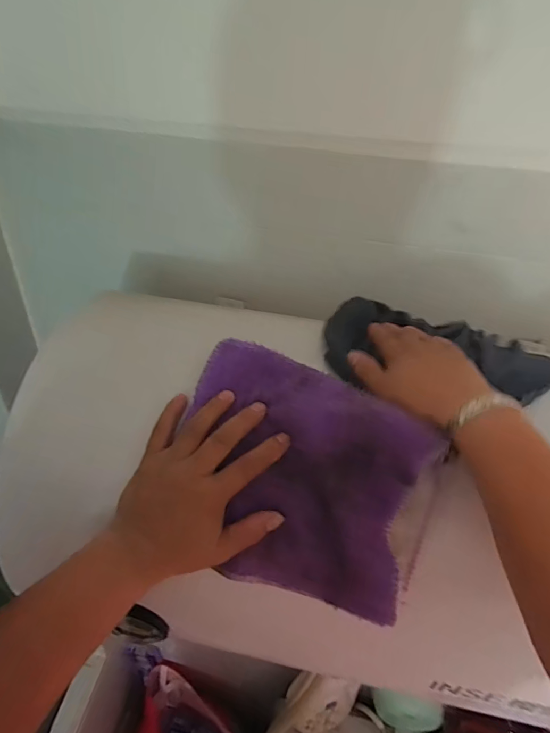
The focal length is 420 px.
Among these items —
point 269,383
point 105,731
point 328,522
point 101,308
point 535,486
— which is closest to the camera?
point 535,486

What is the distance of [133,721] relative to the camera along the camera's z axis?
1.461 m

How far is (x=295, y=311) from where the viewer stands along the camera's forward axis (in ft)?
2.127

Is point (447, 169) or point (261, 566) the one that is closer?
point (261, 566)

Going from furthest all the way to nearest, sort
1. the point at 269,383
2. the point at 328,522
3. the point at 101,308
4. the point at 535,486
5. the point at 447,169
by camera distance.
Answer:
the point at 447,169
the point at 101,308
the point at 269,383
the point at 328,522
the point at 535,486

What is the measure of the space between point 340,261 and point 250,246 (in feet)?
0.463

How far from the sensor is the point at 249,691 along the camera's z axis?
4.867ft

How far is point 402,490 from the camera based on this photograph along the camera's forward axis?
0.296 m

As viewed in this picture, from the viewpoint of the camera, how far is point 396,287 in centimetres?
65.4

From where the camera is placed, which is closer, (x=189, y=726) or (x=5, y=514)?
(x=5, y=514)

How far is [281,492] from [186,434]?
8.6cm

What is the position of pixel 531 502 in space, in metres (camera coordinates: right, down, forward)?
(0.149, 0.080, 0.249)

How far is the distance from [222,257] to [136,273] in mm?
128

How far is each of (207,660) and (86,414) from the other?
60.08 inches

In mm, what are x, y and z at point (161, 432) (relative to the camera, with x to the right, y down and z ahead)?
(-91, 53, 327)

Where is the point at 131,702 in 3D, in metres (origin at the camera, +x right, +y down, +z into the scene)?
(-0.529, 1.241, 1.476)

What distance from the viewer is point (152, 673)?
4.938ft

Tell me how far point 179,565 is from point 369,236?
523 mm

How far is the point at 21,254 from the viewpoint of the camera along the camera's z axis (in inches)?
26.06

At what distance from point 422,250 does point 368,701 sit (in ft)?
4.677

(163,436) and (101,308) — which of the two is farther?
(101,308)

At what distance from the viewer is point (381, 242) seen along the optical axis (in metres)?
0.639

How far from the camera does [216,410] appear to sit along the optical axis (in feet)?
1.096
